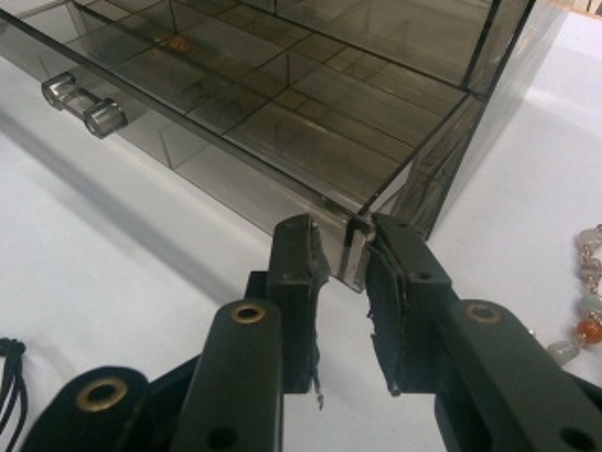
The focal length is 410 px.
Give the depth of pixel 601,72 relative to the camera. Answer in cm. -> It's roughly 25.5 centimeters from the lens.
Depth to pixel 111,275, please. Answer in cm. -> Roughly 16.4 centimeters.
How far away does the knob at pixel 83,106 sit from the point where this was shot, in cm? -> Its depth is about 15.2 centimeters.
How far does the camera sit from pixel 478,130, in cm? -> It's about 12.0 centimeters away.
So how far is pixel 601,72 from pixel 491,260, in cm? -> roughly 18.0 centimeters
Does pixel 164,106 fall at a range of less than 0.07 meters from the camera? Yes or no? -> No
